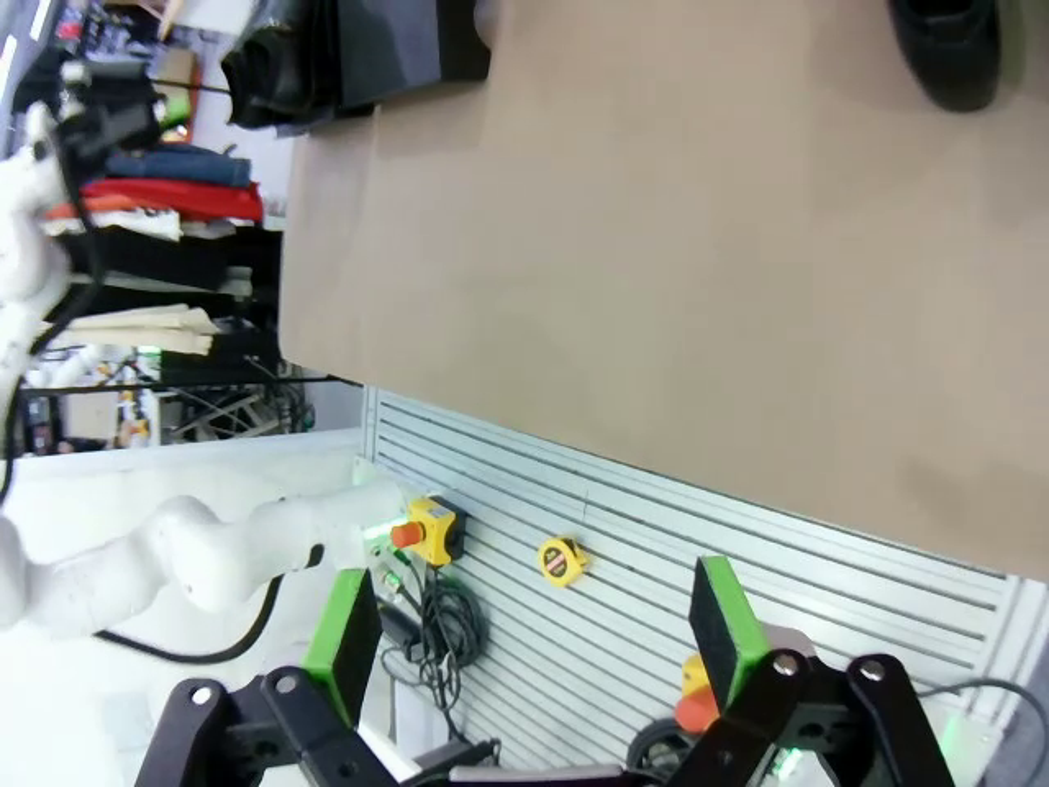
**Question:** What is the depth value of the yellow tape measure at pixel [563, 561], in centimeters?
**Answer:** 71.8 centimeters.

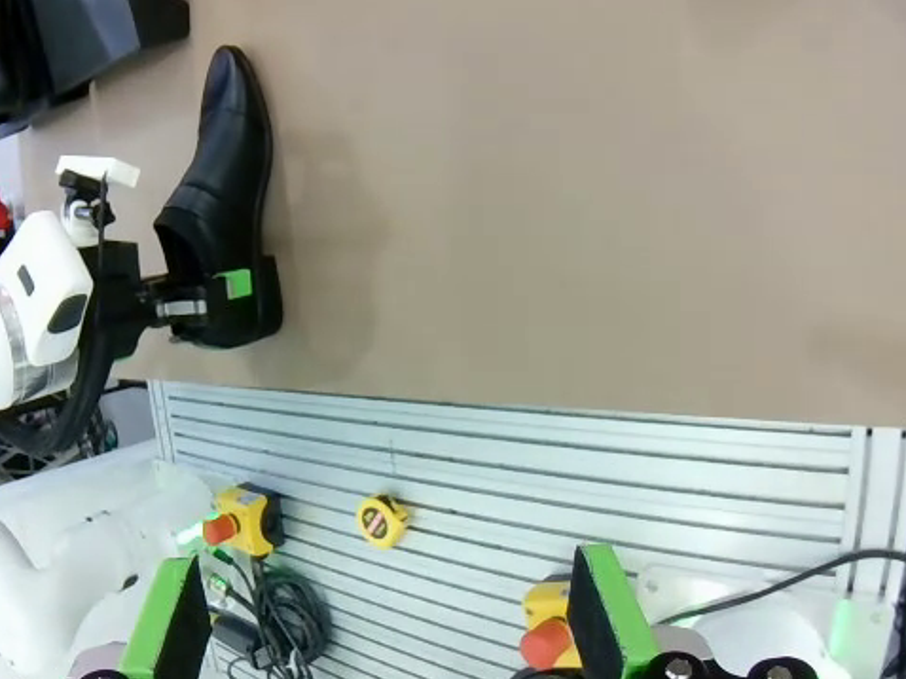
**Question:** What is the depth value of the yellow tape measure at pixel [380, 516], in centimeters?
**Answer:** 77.8 centimeters.

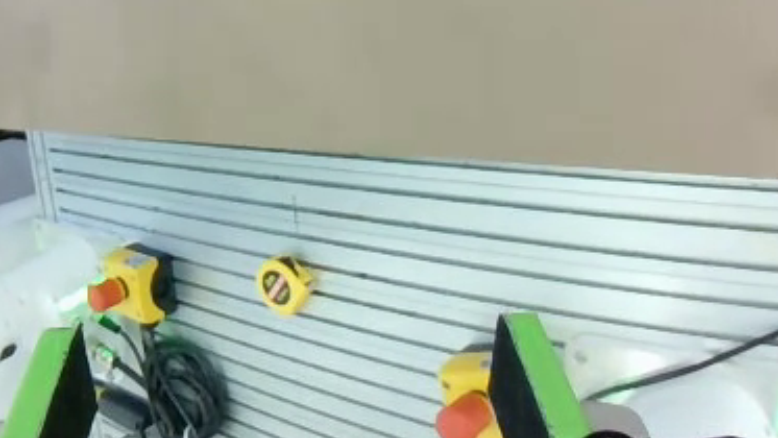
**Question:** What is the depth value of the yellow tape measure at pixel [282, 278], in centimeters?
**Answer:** 77.5 centimeters.

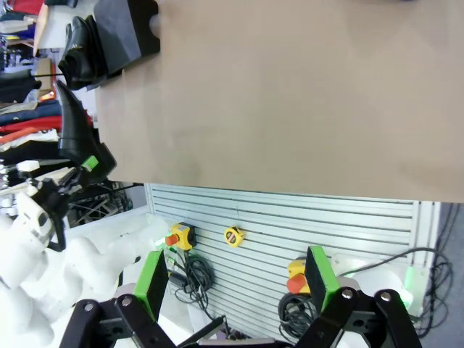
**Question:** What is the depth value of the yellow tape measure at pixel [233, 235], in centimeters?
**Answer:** 78.0 centimeters.

